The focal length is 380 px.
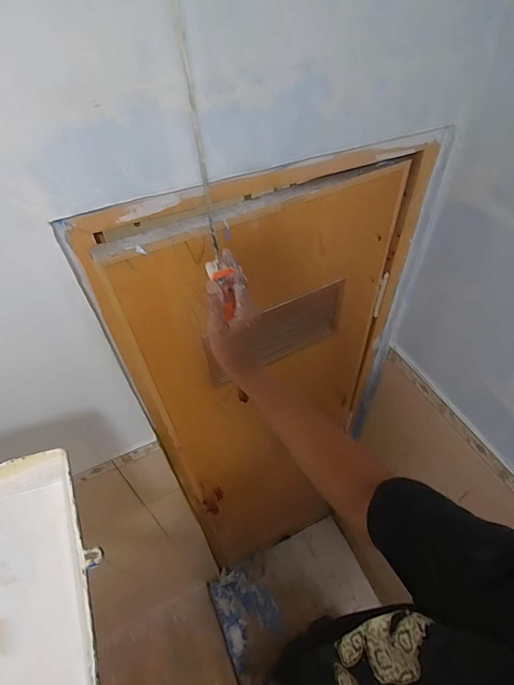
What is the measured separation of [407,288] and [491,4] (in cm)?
55.7

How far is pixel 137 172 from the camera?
1.663ft

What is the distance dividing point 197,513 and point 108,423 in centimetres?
75.3

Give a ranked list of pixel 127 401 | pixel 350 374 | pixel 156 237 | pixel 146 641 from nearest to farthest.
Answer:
pixel 156 237 < pixel 127 401 < pixel 350 374 < pixel 146 641

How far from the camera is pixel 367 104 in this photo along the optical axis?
0.594 m

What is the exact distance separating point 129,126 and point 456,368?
88.2 centimetres

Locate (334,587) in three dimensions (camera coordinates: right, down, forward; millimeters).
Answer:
(423, 1332, 2036)

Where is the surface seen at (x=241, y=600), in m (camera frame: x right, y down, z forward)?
(-0.082, 1.418, 2.066)

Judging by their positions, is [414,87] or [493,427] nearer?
[414,87]

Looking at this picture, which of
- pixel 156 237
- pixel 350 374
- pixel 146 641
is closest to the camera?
pixel 156 237

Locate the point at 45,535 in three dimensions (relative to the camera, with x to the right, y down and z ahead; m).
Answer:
(-0.277, 0.253, 0.494)

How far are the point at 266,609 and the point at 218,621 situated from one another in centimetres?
26.9

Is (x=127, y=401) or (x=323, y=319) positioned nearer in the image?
(x=127, y=401)

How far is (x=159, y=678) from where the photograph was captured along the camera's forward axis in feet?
5.718

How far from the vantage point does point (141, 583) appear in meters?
1.882

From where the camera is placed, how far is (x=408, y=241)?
35.08 inches

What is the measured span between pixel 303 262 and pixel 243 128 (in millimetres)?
309

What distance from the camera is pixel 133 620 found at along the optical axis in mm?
1835

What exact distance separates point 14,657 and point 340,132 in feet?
2.661

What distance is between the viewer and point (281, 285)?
800 millimetres

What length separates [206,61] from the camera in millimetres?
458

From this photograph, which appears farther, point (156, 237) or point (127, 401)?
point (127, 401)

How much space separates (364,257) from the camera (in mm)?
869
